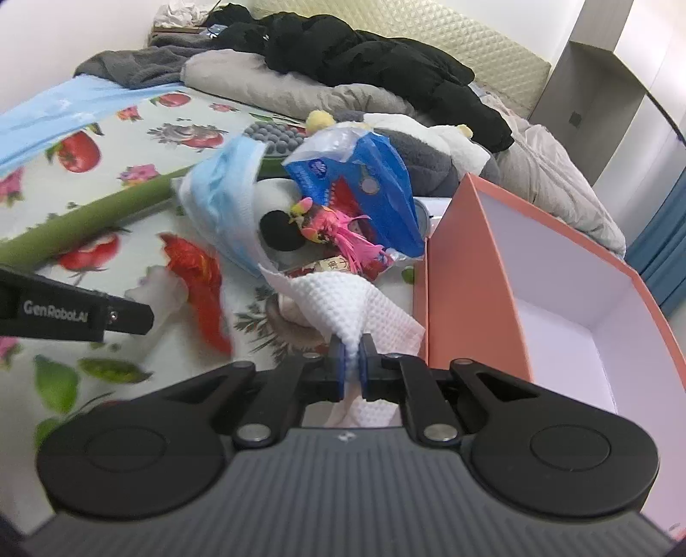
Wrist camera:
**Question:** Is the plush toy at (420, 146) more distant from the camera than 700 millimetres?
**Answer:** no

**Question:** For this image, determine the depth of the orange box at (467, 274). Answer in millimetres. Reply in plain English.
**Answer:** The estimated depth of the orange box at (467, 274) from the camera is 213 millimetres.

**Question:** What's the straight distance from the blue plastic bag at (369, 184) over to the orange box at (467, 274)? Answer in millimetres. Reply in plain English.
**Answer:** The distance of the blue plastic bag at (369, 184) from the orange box at (467, 274) is about 129 millimetres.

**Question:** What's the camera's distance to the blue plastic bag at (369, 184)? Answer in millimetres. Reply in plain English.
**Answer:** Along the camera's viewing axis, the blue plastic bag at (369, 184) is 289 millimetres out.

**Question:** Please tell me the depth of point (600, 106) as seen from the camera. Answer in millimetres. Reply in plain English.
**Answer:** Point (600, 106) sits 1393 millimetres from the camera.

